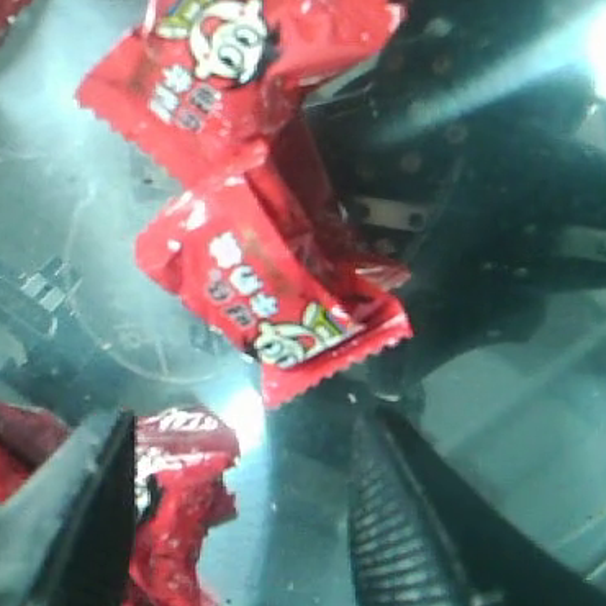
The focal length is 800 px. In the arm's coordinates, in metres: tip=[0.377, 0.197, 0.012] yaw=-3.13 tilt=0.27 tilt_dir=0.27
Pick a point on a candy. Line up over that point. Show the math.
Candy: pixel (259, 15)
Spot straight below the gripper: (267, 418)
Error right in the image: about -0.003 m
Error up in the image: about 0.063 m
Image right, in the arm's axes = (cos(yaw), sin(yaw)) = (cos(-3.13), sin(-3.13)) = (-1.000, -0.012)
Image up, in the arm's axes = (-sin(yaw), cos(yaw)) = (0.012, -1.000)
Move = error right * image right + error up * image up = -0.003 * (-1.000, -0.012) + 0.063 * (0.012, -1.000) = (0.004, -0.063) m
Goal = tip + move = (0.377, 0.197) + (0.004, -0.063) = (0.381, 0.134) m
Distance to move = sqrt(0.004^2 + (-0.063)^2) = 0.063 m
Lined up before the move (within 0.02 m)? 0.063 >= 0.02, so no
